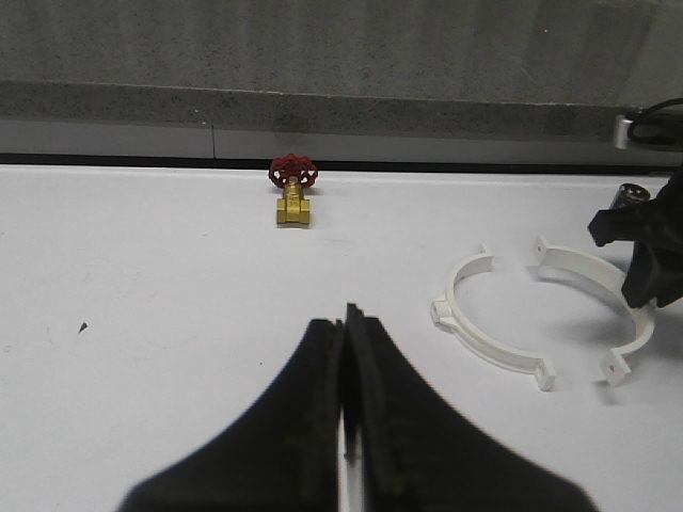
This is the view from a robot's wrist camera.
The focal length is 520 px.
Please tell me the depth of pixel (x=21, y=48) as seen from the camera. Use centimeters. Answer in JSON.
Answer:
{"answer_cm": 57.3}
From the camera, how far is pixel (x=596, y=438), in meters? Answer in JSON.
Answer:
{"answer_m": 0.370}
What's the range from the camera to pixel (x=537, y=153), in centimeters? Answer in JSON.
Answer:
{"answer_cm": 63.5}
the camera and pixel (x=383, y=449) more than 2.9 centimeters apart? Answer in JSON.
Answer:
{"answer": true}
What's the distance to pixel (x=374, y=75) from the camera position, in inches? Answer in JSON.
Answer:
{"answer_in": 23.7}
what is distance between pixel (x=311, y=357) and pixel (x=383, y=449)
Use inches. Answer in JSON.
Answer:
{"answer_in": 1.4}
